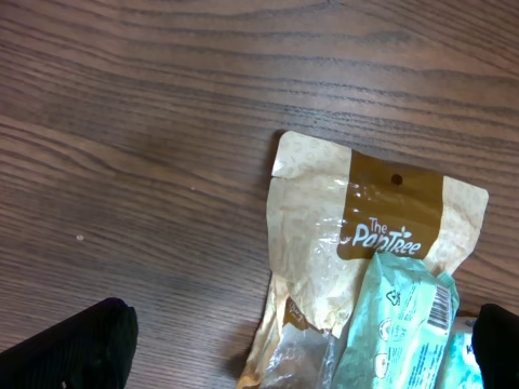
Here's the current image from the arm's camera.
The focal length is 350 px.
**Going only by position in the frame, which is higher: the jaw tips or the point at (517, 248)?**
the point at (517, 248)

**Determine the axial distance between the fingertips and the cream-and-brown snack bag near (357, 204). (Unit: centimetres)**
10.7 cm

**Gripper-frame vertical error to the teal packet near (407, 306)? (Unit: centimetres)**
7.3 cm down

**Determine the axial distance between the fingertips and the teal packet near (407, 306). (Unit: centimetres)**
8.2 cm

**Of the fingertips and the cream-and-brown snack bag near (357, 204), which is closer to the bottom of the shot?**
the fingertips

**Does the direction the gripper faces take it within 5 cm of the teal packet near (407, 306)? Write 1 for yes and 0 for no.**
0

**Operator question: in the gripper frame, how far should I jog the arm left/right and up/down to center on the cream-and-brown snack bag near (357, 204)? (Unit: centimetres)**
3.2 cm to the right, 2.1 cm down

